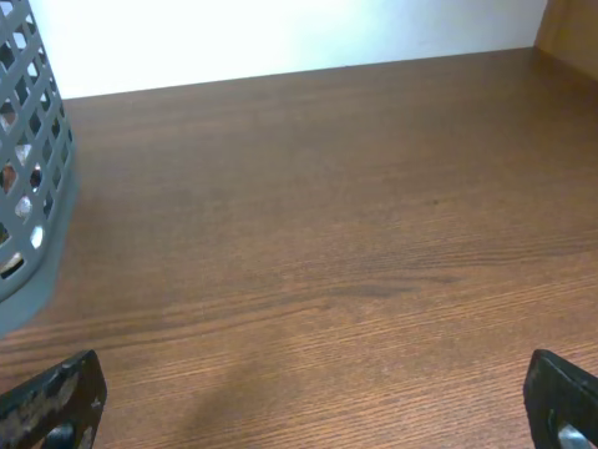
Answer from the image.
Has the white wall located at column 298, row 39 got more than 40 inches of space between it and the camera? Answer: no
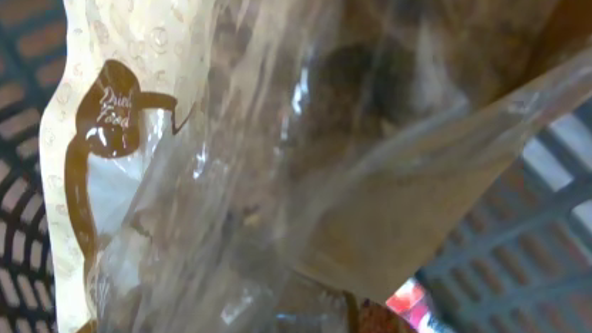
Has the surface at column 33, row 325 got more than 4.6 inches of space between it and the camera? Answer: yes
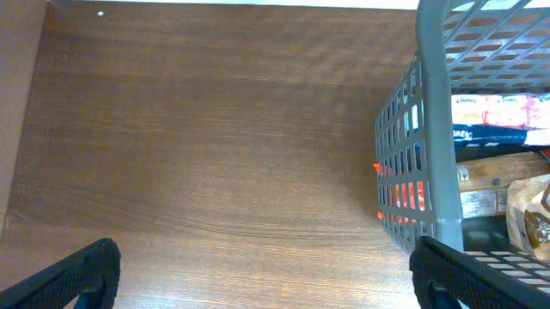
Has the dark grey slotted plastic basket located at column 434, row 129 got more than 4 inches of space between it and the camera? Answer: yes
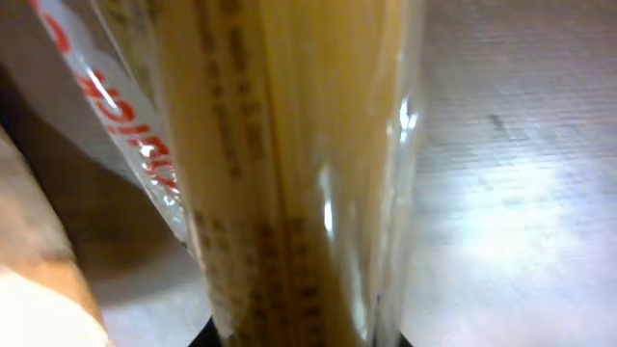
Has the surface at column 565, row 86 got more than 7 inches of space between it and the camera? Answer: no
